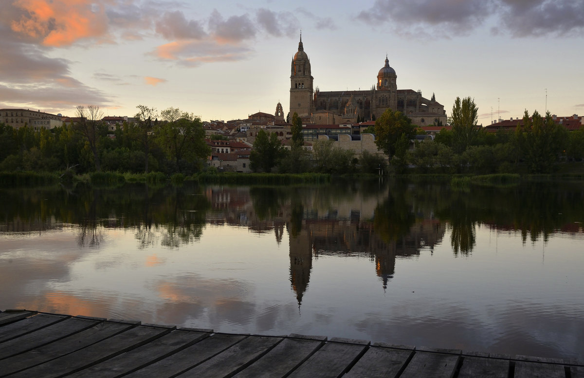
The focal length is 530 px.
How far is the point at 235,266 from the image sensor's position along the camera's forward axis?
10828 mm

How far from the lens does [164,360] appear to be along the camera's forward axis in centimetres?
482

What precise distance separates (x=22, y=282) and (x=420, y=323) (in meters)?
6.64

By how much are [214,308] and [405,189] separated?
37742 millimetres

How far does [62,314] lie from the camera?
661cm

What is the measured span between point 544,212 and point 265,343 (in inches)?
834

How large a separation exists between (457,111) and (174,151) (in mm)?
40190

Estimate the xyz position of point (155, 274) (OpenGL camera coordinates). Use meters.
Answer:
(-2.56, -1.59, -10.01)

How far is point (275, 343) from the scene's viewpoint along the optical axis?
17.2 ft

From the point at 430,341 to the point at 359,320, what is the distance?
1.07m

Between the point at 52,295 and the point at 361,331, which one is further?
the point at 52,295

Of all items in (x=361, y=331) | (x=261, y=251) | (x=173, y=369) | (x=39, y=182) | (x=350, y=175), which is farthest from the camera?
(x=350, y=175)

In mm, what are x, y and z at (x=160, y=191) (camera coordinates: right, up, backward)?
(-9286, -172, -37844)

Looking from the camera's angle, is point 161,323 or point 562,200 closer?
point 161,323

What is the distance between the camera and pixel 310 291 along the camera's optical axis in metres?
8.75

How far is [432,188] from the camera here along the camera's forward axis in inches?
1770

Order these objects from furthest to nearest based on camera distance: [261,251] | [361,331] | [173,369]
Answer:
[261,251] → [361,331] → [173,369]

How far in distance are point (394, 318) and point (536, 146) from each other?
75.4 meters

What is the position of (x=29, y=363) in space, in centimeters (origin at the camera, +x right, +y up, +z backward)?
(-231, -153, -470)

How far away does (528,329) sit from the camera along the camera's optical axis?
691cm

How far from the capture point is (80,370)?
15.0 ft

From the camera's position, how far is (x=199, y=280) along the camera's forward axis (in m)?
9.49

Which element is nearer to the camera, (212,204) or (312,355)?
(312,355)
